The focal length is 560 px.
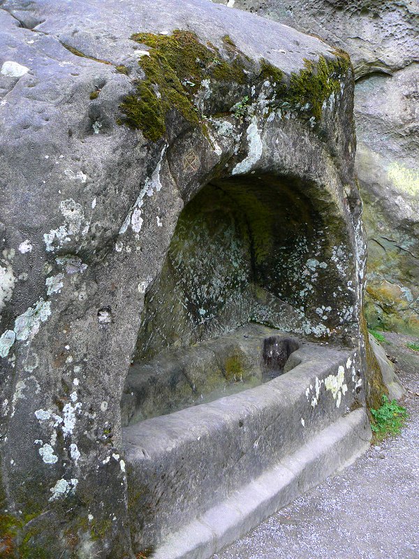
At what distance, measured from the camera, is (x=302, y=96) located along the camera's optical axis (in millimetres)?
2568

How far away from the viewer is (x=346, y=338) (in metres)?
3.27

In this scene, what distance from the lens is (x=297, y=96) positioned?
254 cm

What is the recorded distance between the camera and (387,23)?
17.5ft

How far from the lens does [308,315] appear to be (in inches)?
135

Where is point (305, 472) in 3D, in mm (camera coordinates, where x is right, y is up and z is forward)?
(434, -870, 2545)

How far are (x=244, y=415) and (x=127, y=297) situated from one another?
2.64 ft

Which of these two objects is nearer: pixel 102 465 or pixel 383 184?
pixel 102 465

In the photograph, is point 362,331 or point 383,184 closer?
point 362,331

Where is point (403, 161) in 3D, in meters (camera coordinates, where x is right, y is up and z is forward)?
(1.87, 1.14, 5.43)

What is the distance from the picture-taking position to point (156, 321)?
9.89ft

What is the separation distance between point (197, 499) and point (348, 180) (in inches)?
77.4

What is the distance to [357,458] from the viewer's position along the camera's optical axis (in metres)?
2.95

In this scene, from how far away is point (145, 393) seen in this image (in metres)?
2.78

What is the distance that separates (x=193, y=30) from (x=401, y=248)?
12.7ft

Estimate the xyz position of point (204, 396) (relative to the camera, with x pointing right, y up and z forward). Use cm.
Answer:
(-3, -65, 311)

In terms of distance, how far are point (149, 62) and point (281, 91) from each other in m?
0.81

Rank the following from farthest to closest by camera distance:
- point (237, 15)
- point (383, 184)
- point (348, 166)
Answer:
1. point (383, 184)
2. point (348, 166)
3. point (237, 15)

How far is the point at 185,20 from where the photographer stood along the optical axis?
2.13 m

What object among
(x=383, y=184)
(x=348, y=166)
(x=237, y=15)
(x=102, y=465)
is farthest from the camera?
(x=383, y=184)

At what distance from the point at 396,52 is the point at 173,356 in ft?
13.0

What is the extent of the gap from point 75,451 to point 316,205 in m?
1.93

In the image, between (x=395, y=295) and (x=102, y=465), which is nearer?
(x=102, y=465)
